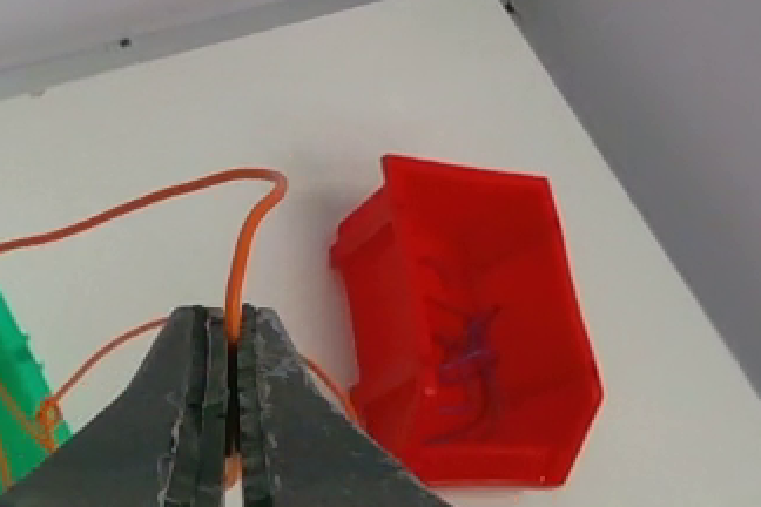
width across the red bin ... 13.2 cm
